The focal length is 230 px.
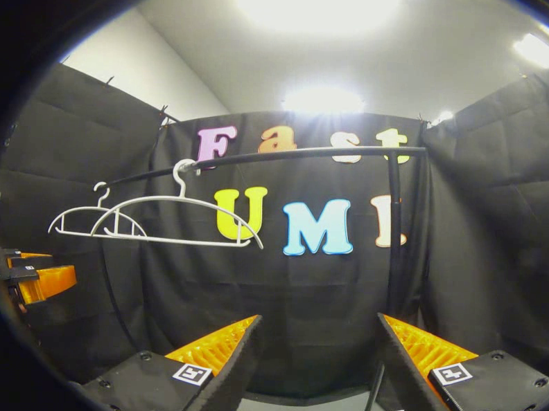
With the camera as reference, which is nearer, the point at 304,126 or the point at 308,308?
the point at 308,308

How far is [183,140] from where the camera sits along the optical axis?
1.433 meters

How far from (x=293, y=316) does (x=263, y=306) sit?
0.543 ft

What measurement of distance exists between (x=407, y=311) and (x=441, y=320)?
0.234 meters

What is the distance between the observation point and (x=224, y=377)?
0.215 feet

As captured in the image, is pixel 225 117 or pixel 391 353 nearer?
pixel 391 353

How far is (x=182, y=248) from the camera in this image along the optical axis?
1149mm

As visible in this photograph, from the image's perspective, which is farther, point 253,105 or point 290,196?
point 253,105

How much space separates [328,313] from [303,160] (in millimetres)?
948

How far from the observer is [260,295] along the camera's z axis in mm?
1038

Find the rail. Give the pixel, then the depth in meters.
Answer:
(292, 154), 0.378 meters

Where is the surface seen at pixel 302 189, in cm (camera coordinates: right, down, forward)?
(14.8, -10.0, 117.8)

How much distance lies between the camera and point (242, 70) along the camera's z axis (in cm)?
216.8

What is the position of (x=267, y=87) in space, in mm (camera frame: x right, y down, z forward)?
(-169, -1709, 2477)

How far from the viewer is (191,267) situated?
1124mm

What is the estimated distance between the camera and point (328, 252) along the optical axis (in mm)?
1041

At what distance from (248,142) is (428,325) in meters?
1.523

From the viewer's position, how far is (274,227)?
1143 millimetres
